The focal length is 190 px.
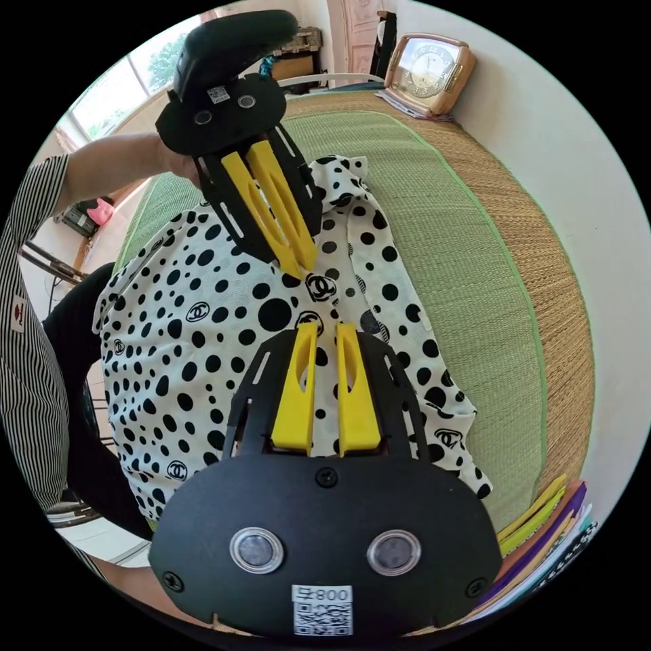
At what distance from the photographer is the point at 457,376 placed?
163 millimetres

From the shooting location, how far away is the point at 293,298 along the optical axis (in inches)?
7.13

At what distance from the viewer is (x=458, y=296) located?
17.6 cm

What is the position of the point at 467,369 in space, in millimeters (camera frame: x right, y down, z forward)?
(145, 41, 163)

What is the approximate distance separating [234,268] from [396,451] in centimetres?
22.3

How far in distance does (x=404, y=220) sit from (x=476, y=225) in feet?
0.371

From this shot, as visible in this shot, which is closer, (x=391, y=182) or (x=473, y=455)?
(x=473, y=455)

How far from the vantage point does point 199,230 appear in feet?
0.695

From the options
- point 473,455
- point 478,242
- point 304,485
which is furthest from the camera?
point 478,242

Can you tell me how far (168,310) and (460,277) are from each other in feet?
1.176

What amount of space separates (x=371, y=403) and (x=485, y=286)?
21.3 cm

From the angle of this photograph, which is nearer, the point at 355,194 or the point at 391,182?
the point at 355,194

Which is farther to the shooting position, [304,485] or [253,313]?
[253,313]

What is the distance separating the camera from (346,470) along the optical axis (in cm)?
4.6

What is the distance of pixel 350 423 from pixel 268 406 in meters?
0.032

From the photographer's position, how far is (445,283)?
0.591ft

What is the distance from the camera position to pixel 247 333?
0.589ft

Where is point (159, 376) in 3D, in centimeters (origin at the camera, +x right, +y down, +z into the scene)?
(-20.6, 5.6, 17.3)

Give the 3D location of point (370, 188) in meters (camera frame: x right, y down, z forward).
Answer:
(0.057, -0.192, 0.211)

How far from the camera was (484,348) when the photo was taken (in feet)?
0.539

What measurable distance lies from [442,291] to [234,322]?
8.75 inches

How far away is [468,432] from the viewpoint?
0.151 meters

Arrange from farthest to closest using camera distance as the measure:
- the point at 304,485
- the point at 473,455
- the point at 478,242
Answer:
the point at 478,242 > the point at 473,455 > the point at 304,485
